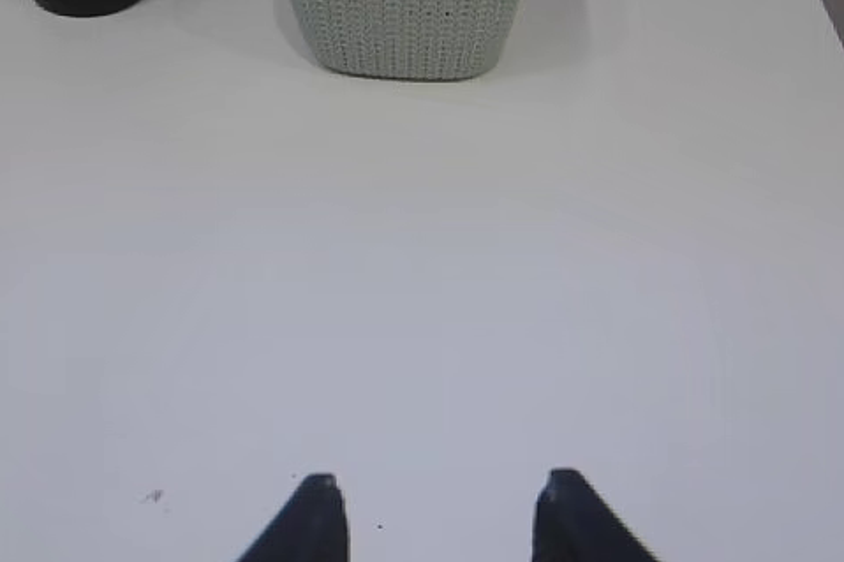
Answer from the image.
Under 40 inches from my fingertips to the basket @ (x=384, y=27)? yes
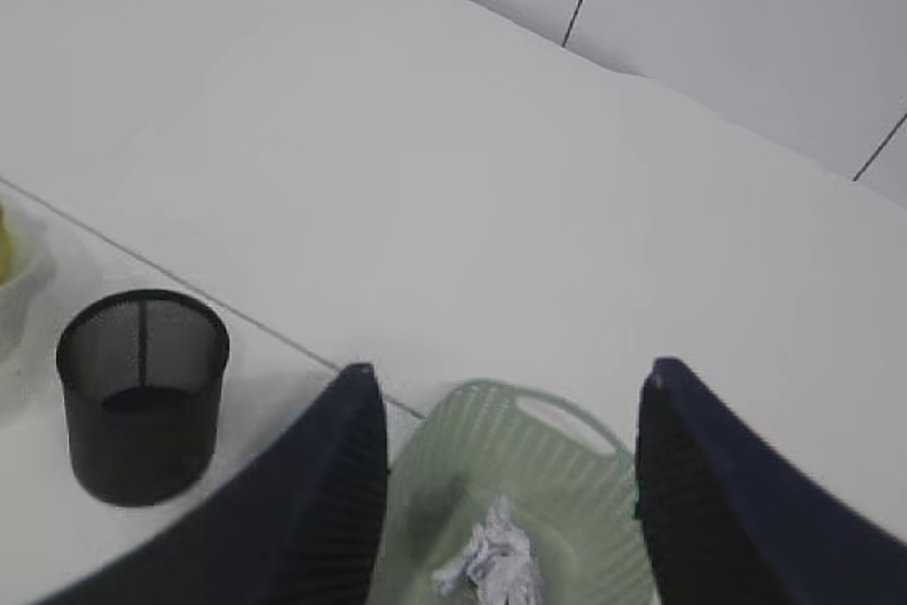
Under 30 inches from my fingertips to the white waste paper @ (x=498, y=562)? yes
